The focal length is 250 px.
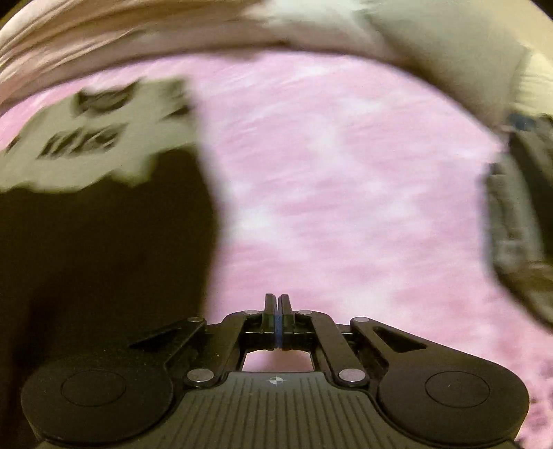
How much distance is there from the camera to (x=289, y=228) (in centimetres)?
22.9

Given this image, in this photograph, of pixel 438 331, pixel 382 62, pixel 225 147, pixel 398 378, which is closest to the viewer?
pixel 398 378

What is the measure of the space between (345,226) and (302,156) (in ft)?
0.312

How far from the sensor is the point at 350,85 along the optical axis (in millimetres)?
348

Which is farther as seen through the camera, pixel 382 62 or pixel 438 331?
pixel 382 62

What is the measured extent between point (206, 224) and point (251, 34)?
0.387m

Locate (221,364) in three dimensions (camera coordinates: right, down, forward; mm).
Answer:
(-14, 33, 67)

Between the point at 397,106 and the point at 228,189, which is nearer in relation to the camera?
the point at 228,189

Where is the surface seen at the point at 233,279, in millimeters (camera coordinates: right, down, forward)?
(-31, 25, 202)

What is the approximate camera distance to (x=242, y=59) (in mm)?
367

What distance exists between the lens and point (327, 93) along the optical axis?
13.01 inches

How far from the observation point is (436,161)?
0.944 feet

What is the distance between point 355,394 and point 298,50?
54.6 centimetres

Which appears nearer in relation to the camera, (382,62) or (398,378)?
(398,378)

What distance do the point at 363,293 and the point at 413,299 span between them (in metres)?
0.051

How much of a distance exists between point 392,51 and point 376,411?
1.838 ft

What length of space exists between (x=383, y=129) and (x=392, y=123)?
2.9 cm

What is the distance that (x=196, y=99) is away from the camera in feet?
1.011

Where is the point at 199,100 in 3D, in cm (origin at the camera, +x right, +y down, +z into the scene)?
(-10.2, -20.6, 30.7)

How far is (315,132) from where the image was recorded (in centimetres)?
29.0

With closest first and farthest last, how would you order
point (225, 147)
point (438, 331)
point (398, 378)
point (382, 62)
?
point (398, 378)
point (438, 331)
point (225, 147)
point (382, 62)

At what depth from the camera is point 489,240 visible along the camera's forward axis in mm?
240

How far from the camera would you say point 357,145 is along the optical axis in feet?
0.932
